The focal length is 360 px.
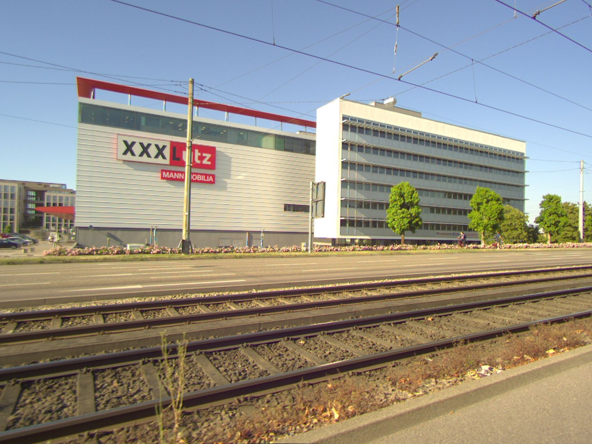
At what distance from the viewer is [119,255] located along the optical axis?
68.9ft

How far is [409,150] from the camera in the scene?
7617cm

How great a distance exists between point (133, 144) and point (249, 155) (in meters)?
22.9

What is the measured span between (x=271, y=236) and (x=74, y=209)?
123 feet

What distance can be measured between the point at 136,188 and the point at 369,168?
144ft

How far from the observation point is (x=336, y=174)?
2640 inches

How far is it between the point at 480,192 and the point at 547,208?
12183 millimetres

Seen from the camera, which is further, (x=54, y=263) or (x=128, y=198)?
(x=128, y=198)

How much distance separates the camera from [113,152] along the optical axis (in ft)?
208

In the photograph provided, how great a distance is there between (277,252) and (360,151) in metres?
48.4

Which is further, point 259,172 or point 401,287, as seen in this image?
point 259,172

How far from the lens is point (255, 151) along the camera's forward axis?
77.3m

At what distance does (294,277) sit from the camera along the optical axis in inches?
423

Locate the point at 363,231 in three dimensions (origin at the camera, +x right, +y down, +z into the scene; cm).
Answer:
(1275, 181, 7016)

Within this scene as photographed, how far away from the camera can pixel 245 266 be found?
1501 cm

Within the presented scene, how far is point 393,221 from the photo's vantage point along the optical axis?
3943cm

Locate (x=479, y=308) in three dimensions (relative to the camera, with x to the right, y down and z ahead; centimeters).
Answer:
(385, 173, 779)

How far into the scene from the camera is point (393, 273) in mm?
12799

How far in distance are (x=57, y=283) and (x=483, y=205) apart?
145 feet

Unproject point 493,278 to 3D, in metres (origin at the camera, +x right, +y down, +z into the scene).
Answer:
(6.57, 1.82, 12.42)

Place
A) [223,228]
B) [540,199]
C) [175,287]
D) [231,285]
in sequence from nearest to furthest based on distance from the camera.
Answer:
[175,287] < [231,285] < [540,199] < [223,228]

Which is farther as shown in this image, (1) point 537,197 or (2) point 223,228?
(2) point 223,228

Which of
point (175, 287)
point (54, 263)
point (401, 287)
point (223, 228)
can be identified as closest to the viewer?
point (175, 287)
